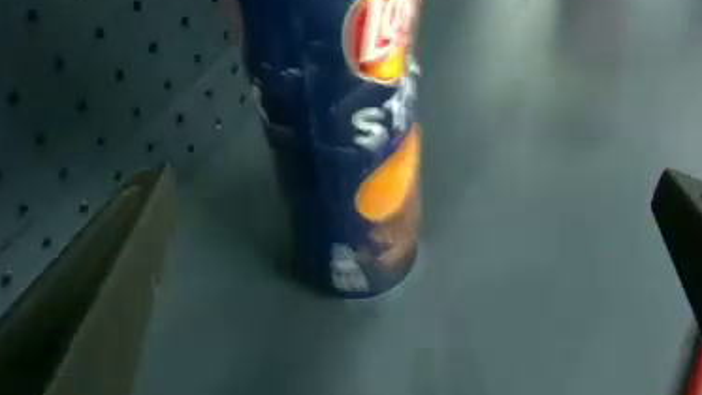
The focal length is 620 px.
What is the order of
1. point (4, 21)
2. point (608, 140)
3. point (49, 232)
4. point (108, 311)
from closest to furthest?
point (108, 311) → point (4, 21) → point (49, 232) → point (608, 140)

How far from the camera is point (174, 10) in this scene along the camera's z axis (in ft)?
1.08

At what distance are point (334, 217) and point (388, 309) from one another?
7.2cm

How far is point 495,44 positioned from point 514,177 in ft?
0.43

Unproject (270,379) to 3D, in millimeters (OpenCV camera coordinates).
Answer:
(-38, 86, 291)

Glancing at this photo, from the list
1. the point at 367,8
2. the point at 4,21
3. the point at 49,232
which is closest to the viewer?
the point at 367,8

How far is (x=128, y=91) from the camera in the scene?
321mm

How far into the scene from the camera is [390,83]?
0.21 metres

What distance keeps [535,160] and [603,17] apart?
16.1cm

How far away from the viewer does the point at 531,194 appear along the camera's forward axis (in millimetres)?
346

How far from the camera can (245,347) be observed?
30.3 cm

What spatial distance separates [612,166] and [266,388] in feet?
0.75

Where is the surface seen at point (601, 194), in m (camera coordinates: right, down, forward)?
(0.141, -0.001, 0.341)

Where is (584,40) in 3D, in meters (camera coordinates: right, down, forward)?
(0.167, -0.111, 0.436)

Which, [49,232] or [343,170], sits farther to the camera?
[49,232]

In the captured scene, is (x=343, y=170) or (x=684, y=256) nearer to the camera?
(x=684, y=256)

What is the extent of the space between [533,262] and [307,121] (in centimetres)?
15.8

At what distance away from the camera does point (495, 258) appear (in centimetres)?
32.1

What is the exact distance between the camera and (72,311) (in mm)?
88

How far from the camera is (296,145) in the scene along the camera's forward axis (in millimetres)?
235

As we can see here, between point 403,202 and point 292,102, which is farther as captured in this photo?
point 403,202

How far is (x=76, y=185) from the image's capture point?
1.031ft

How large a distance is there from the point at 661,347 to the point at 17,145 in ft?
1.01
